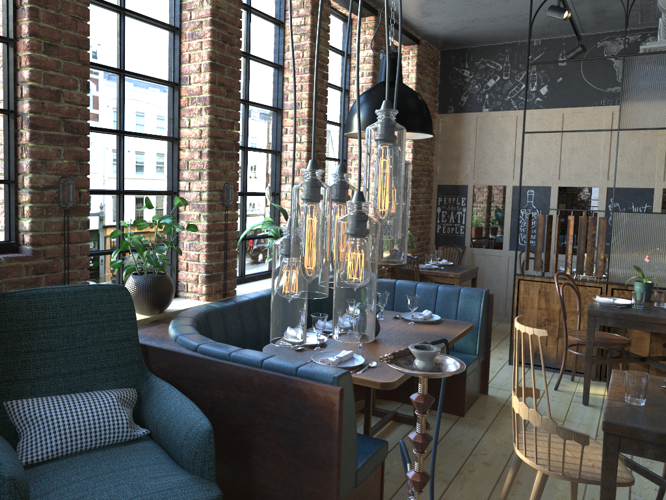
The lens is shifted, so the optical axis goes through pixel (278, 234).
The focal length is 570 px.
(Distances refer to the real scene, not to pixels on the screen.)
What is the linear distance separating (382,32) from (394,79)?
2.63m

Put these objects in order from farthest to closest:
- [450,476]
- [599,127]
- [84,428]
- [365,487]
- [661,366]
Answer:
[599,127] > [661,366] > [450,476] > [365,487] > [84,428]

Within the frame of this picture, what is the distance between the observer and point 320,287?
43.5 inches

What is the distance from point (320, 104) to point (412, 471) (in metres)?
3.79

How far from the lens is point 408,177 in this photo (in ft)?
3.97

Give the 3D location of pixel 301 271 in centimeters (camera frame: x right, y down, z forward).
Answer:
(4, 7, 110)

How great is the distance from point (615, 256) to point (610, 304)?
617mm

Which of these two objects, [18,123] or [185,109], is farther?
[185,109]

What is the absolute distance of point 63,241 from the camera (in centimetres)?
269

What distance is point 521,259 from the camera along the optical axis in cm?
676

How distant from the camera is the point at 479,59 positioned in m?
6.92

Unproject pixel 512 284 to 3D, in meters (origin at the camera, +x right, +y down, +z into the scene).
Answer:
(2.78, 0.59, 6.83)

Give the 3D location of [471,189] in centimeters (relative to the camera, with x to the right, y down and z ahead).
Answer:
(236, -56, 702)

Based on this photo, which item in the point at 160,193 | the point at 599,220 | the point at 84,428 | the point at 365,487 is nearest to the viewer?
the point at 84,428

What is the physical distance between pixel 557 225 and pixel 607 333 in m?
0.96

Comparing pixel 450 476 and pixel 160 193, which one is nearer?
pixel 450 476

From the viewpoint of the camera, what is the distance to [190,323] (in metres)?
3.03

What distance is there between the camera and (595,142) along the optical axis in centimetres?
629

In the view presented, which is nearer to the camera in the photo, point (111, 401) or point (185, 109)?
point (111, 401)

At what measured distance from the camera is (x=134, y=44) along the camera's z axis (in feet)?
11.0

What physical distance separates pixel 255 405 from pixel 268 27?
3.14 metres

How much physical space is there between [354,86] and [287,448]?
13.4 ft

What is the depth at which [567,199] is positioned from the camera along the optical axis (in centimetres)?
646
